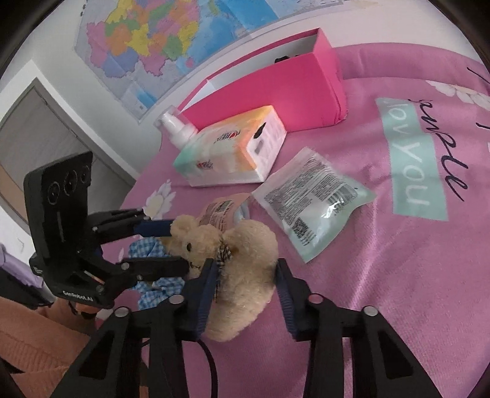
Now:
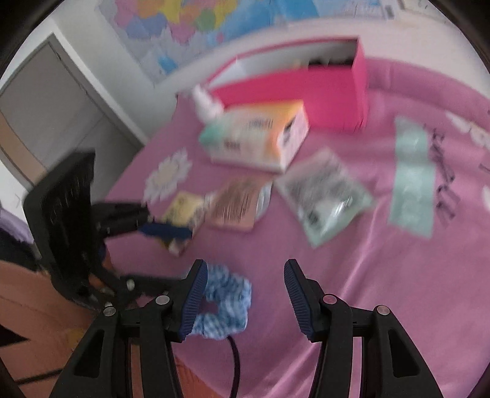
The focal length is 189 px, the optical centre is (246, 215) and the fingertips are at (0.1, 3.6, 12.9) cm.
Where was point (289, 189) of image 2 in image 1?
[269, 199]
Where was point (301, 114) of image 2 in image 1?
[273, 117]
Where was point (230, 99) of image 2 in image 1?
[202, 120]
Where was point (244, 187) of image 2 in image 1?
[221, 207]
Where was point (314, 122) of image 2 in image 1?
[291, 124]
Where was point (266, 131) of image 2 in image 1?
[235, 140]
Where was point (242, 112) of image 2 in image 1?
[212, 129]
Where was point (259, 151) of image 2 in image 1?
[232, 164]
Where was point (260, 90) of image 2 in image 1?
[227, 102]
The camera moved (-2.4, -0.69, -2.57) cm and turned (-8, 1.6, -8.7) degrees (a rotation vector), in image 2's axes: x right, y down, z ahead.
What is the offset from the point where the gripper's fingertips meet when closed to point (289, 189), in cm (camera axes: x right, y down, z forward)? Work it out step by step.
In image 1: (269, 199)
Lens distortion: small
With the camera's turn undone = (269, 199) rotated by (8, -1.6, 8.7) degrees = (268, 175)
Parallax in x = 268 - 289 = -21 px
Pixels from centre = 268 - 246 = 22 px
Depth = (focal length * move right - pixels from centre * move ahead) / parallax = (189 * (-2.4) - 22 * (-2.57)) / (-21) = (-453.6 - (-56.54)) / (-21) = -397.06 / (-21) = 18.9 cm
Right of the camera: about 4.5 cm
Down from the camera: about -2.7 cm
Offset = (right, down, depth) - fingertips = (4.5, -2.7, 18.9) - (0.1, 3.6, 12.9) = (4.4, -6.3, 6.0) cm
Between the fingers? no
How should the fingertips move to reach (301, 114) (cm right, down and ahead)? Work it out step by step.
In image 1: (273, 117)
Lens distortion: too large to triangulate
Depth by eye: about 21.0 cm
Right of the camera: about 7.1 cm
Down from the camera: about -12.9 cm
Offset = (right, down, depth) - fingertips = (7.1, -12.9, 21.0) - (0.1, 3.6, 12.9) = (7.0, -16.5, 8.1) cm
Between the fingers? no
